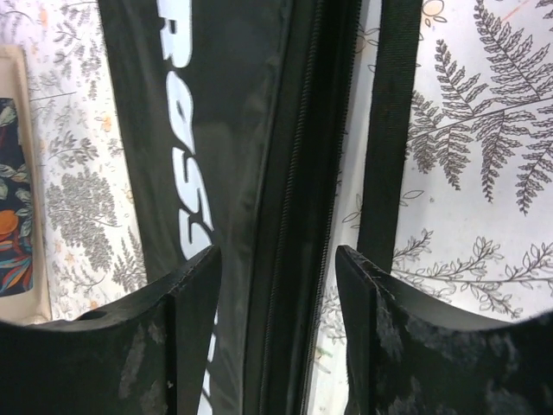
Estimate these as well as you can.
camera-to-spot at (x=203, y=233) minus camera-to-spot at (x=378, y=271)?
Answer: 10.9 cm
depth of the spot at (x=469, y=203)
Answer: 14.1 cm
How far off is the spot at (x=466, y=273) from whoever took this picture?
Answer: 14.7 cm
Could you estimate how far the spot at (x=146, y=250) is from the camera?
Answer: 27.7 cm
quick check: the spot at (x=33, y=107) or the spot at (x=462, y=195) closer to cam?
Answer: the spot at (x=462, y=195)
